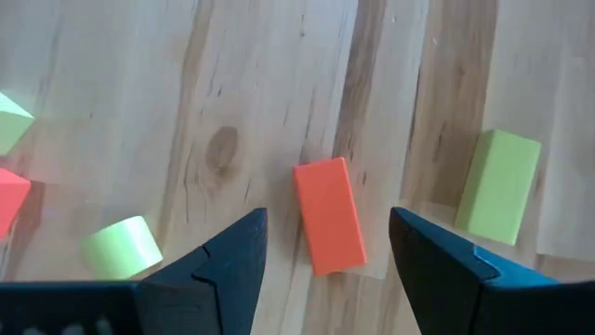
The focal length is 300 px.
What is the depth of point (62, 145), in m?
0.179
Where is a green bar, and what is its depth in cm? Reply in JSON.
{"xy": [17, 119], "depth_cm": 16.8}
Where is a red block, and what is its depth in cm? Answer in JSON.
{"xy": [329, 215], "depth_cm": 16.7}
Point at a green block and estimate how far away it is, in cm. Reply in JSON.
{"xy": [507, 153], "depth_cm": 17.2}
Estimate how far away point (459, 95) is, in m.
0.189
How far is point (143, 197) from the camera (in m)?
0.180
